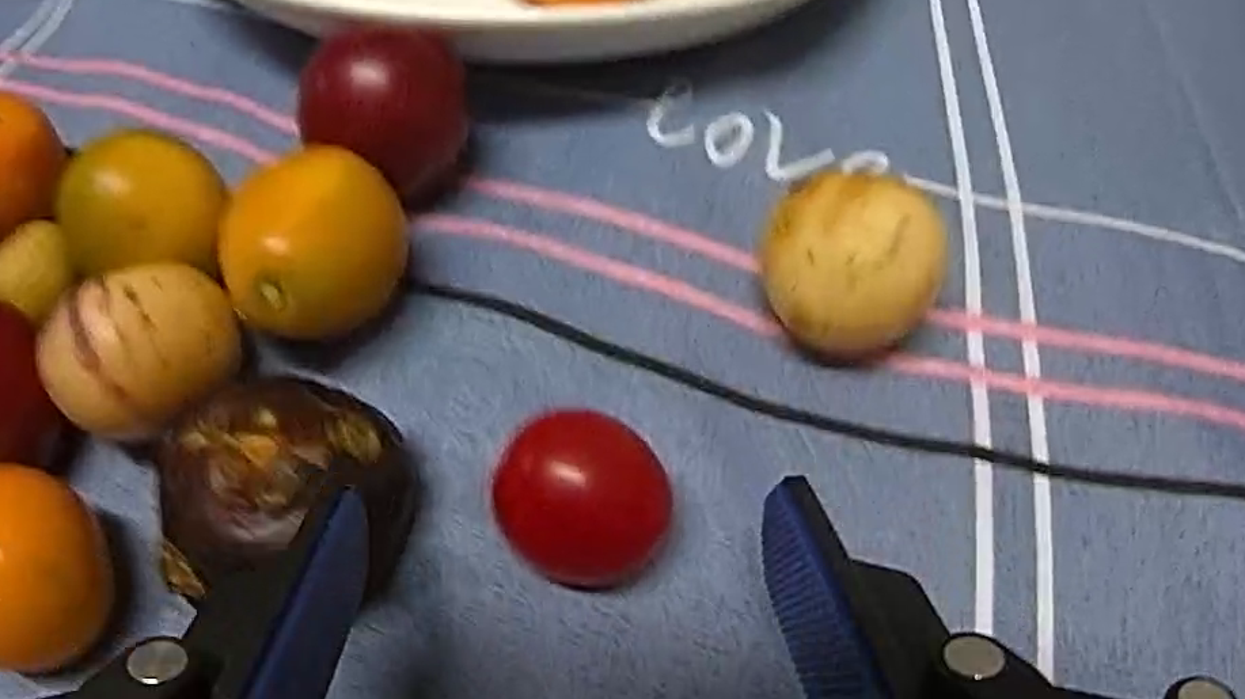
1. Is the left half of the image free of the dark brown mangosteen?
No.
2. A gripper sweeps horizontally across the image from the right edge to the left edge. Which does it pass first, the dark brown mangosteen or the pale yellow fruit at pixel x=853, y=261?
The pale yellow fruit.
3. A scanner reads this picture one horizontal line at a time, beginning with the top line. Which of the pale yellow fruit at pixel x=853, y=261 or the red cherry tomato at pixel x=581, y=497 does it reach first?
The pale yellow fruit.
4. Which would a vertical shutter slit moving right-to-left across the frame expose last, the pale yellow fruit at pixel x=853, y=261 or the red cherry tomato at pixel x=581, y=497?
The red cherry tomato.
